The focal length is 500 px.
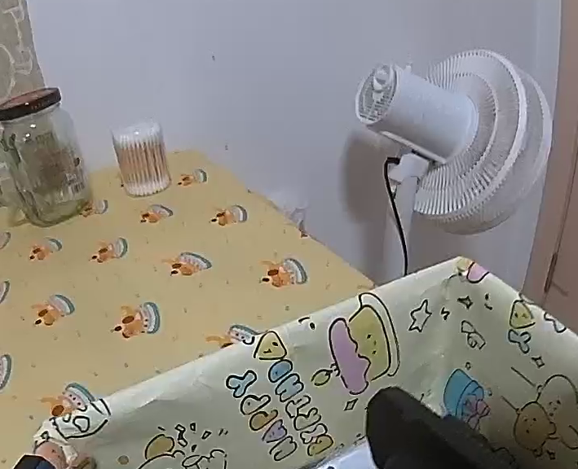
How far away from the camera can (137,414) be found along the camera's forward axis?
0.504 feet

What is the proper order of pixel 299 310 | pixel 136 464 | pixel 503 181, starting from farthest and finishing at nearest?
pixel 503 181, pixel 299 310, pixel 136 464

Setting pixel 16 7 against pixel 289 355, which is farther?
pixel 16 7

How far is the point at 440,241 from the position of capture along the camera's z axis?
3.593 feet

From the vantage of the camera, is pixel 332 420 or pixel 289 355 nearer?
pixel 289 355

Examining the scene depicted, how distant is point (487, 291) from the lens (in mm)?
205

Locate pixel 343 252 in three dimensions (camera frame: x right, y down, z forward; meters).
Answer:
(0.102, 0.031, 0.934)

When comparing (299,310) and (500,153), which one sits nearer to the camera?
(299,310)

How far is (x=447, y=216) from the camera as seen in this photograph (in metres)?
0.694

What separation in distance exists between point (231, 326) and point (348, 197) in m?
0.582

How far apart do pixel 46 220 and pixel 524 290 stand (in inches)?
48.92

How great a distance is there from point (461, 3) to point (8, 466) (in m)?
0.980

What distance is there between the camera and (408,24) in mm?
807

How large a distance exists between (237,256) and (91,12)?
15.04 inches

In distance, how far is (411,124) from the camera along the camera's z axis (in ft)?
2.133

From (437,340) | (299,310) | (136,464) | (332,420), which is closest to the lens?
(136,464)

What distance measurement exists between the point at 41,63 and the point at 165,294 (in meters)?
0.371

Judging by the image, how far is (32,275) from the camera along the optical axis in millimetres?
414

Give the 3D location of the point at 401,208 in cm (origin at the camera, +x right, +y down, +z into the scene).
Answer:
(16.7, -4.2, 73.6)

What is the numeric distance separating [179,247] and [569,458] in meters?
0.349

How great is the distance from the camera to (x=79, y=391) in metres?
0.286

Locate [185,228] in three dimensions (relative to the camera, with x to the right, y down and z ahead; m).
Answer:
(-0.097, -0.007, 0.468)

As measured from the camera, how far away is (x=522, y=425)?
0.191m
